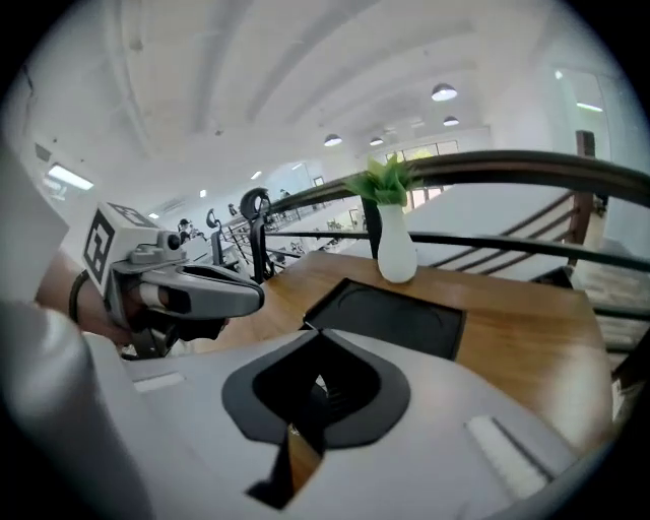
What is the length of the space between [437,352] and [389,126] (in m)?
7.385

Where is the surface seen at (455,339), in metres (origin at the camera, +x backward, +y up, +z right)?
(-0.158, -0.115, 0.185)

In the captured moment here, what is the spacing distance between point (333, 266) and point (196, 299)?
1.713ft

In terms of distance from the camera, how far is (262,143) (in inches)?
170.13

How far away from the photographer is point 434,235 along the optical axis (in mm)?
421

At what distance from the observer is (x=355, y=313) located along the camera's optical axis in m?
0.273

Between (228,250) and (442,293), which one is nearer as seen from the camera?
(442,293)

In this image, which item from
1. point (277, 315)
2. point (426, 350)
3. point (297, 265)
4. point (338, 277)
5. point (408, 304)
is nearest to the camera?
point (426, 350)

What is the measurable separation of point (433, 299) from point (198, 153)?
5.912 m

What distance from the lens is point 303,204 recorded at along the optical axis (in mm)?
771

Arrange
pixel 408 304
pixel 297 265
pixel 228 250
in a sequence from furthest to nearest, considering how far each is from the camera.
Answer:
pixel 228 250 → pixel 297 265 → pixel 408 304

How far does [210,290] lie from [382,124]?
7.407 metres

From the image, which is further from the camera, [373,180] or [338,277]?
[338,277]

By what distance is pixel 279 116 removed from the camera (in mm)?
3686

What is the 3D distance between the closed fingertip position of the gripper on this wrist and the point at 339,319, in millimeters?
183

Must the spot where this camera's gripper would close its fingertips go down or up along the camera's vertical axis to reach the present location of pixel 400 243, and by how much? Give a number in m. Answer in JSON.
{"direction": "up", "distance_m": 0.086}

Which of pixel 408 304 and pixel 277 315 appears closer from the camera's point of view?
pixel 408 304

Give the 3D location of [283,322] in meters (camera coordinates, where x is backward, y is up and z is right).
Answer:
(-0.408, -0.185, -0.107)

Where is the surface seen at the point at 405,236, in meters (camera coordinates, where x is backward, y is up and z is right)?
(-0.340, 0.050, 0.201)

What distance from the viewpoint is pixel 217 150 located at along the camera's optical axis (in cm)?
366.4

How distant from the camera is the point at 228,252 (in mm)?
1851

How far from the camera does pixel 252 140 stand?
404.4 centimetres

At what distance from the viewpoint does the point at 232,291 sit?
0.357 ft

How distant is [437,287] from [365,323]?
229mm

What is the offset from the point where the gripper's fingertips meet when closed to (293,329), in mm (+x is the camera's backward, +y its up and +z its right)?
(-266, -135, -67)

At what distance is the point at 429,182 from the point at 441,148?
7.435 m

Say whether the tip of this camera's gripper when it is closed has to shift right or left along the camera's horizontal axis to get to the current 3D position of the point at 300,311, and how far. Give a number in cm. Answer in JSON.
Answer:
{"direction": "left", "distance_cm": 5.6}
